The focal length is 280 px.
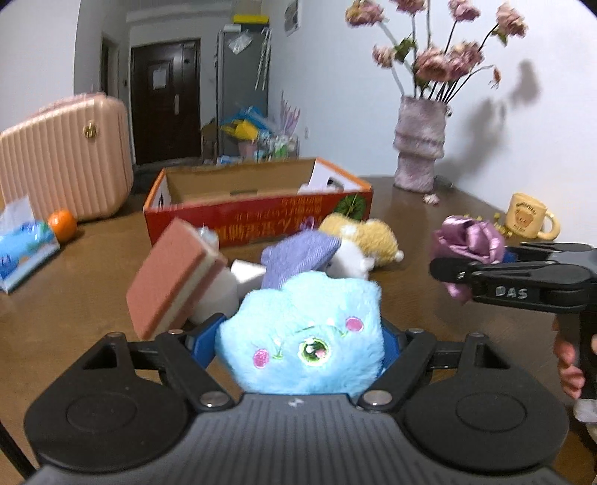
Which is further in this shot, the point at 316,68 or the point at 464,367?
the point at 316,68

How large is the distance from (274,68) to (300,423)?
3.022 m

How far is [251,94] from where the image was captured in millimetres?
2692

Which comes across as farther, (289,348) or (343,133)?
(343,133)

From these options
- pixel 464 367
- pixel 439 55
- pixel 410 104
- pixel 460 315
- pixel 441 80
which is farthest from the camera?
pixel 410 104

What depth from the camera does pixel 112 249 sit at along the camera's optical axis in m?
0.365

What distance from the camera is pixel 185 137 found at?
422.8 cm

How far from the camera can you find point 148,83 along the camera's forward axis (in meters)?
3.497

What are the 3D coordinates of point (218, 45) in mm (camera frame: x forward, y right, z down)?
(2300, -837, -2173)

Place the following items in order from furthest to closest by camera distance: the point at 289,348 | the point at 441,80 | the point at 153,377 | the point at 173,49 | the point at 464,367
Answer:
the point at 173,49 > the point at 441,80 > the point at 153,377 > the point at 289,348 > the point at 464,367

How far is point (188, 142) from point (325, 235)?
15.853 ft

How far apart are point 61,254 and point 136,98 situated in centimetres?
464.5

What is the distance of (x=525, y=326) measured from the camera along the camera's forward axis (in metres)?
0.244

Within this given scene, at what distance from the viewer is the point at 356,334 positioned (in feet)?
0.384

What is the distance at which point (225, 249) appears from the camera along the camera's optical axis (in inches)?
14.75

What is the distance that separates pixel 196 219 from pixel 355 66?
1.279m

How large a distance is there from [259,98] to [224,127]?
52.9 cm

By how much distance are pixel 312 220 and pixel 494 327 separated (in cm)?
28.2

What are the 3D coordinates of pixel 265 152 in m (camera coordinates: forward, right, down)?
(2.111, -0.248, -0.769)

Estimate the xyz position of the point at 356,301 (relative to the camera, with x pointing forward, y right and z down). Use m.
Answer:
(0.131, 0.029, 0.025)

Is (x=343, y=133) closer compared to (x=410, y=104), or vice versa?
(x=410, y=104)

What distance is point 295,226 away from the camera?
39.5 cm

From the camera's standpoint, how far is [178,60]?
3485 millimetres
